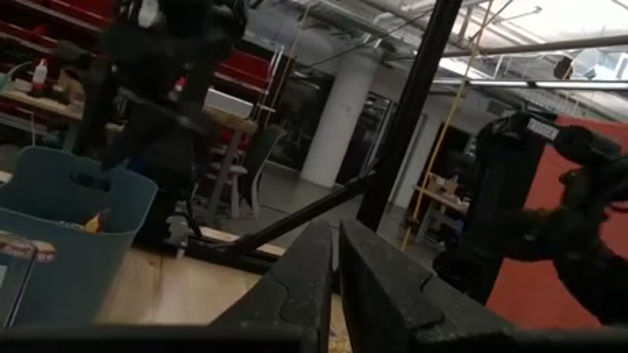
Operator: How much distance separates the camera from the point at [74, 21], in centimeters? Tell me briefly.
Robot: From the lens, the point at [74, 21] is about 342cm away.
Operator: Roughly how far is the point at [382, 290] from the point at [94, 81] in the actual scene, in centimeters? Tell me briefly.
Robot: The actual distance between the point at [382, 290] and the point at [94, 81] is close to 42cm.
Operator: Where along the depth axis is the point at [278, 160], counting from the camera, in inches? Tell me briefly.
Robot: In camera coordinates, the point at [278, 160] has a depth of 192in.
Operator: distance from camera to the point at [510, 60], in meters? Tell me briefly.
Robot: The distance between the lens and the point at [510, 60] is 4.77m.
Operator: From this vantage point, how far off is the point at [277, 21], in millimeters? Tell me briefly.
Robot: From where the picture was taken, the point at [277, 21] is about 4742mm away.
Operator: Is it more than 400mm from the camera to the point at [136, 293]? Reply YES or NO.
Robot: YES
